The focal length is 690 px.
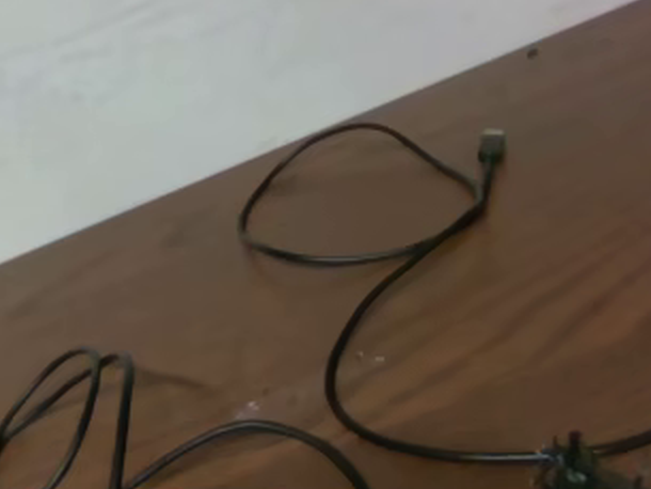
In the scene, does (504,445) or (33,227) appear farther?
(33,227)

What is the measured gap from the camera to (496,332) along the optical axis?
35.7cm

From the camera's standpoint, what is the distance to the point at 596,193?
1.428 ft

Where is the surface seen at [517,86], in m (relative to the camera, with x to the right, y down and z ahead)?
(0.143, -0.121, 0.586)

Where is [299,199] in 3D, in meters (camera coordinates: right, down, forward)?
(-0.021, -0.033, 0.530)

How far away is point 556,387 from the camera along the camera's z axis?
0.32 m

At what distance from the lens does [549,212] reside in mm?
432

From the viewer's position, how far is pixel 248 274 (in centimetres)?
46.1

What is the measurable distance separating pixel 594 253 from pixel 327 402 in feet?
0.52

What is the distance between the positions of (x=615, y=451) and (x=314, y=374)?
5.39 inches

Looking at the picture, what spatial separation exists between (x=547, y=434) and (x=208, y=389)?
16.7cm

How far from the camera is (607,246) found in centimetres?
39.1

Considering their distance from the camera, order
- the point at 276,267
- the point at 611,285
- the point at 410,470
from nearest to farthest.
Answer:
the point at 410,470 < the point at 611,285 < the point at 276,267

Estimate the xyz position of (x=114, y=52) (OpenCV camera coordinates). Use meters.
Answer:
(-0.170, -0.156, 0.547)

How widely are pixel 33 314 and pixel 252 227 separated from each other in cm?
17.9

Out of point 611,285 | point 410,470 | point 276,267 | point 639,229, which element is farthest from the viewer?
point 276,267

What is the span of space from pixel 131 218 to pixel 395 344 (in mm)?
307

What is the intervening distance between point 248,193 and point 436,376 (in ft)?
0.89

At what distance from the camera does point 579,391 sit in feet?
1.03

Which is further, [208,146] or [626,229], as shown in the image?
[208,146]

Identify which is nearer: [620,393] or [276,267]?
[620,393]

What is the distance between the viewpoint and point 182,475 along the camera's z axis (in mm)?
322

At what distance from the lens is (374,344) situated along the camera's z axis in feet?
1.21
